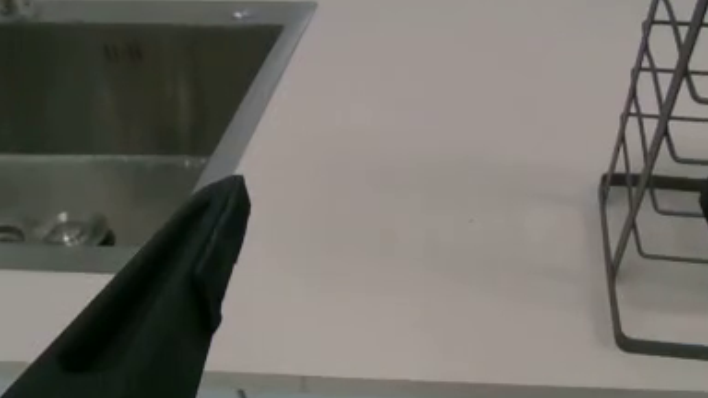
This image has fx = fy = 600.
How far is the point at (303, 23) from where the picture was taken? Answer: 661 mm.
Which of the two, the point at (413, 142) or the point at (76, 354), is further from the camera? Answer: The point at (413, 142).
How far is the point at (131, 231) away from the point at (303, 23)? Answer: 288 mm.
